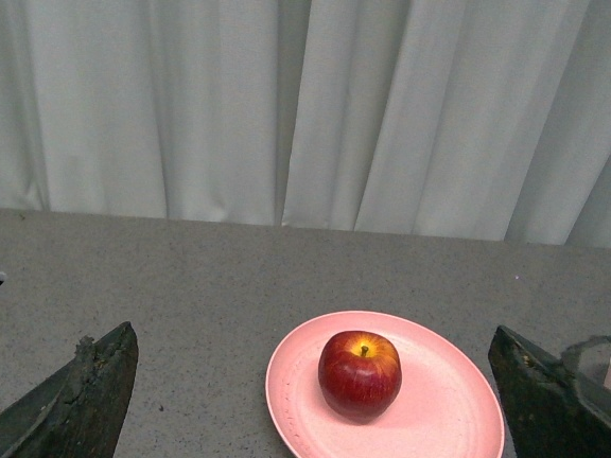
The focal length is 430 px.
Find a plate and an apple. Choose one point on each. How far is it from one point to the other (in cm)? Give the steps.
Plate: pixel (431, 451), depth ≈ 38.4 cm
Apple: pixel (360, 365), depth ≈ 37.7 cm
Gap in the image plane ≈ 10.5 cm
Depth gap = 38.4 - 37.7 = 0.7 cm
Distance = √(gap in the image plane² + depth gap²) = √(10.5² + 0.7²) = 10.5 cm
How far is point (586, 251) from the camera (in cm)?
73.4
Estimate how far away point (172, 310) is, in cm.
53.5
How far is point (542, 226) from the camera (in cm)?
74.0
